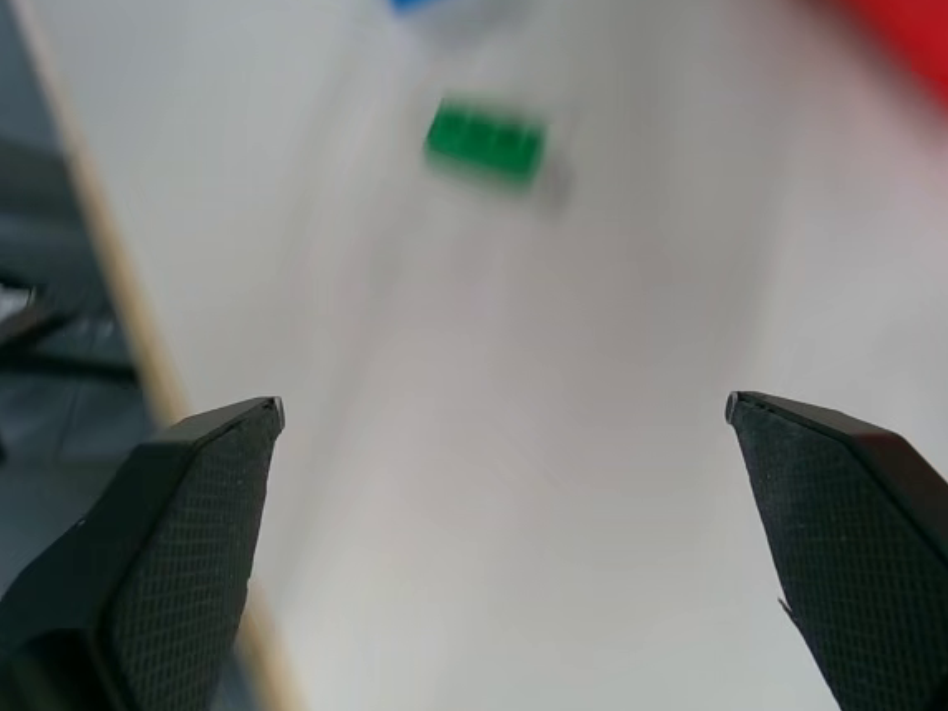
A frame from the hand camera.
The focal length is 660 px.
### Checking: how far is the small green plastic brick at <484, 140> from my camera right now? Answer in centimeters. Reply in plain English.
The estimated depth of the small green plastic brick at <484, 140> from the camera is 19.3 centimeters.

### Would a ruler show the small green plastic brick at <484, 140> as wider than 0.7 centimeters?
Yes.

